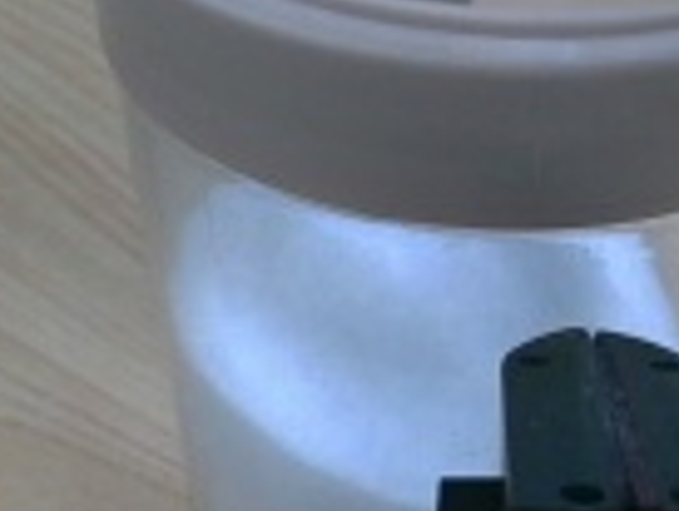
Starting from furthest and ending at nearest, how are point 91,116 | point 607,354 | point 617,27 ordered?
point 91,116 > point 607,354 > point 617,27

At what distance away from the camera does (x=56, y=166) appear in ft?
0.786

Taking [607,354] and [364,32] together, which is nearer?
[364,32]

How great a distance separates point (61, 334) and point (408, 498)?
10.3cm

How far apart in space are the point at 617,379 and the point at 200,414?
2.37 inches

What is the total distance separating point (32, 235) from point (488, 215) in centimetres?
14.7

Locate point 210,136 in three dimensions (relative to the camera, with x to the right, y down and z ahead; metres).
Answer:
(-0.011, -0.010, 0.100)

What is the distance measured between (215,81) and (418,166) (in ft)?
0.063

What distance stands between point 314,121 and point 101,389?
10.8 cm

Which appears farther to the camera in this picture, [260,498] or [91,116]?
[91,116]

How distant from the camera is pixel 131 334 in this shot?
7.76 inches

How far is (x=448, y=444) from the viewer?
0.108 metres

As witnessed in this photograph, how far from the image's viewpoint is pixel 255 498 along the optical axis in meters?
0.127

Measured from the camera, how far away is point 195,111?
0.100 m

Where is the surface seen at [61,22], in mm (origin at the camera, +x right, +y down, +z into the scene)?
(-67, -57, 290)

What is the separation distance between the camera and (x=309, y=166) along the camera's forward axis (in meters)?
0.094

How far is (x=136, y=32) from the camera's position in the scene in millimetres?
103

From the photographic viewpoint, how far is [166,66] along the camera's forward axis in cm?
10.1

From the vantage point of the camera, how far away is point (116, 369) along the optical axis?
190 millimetres

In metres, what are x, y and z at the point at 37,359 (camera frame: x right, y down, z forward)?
(-0.051, 0.018, 0.193)

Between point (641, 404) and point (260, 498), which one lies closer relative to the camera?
point (641, 404)

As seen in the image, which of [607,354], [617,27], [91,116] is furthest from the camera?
[91,116]
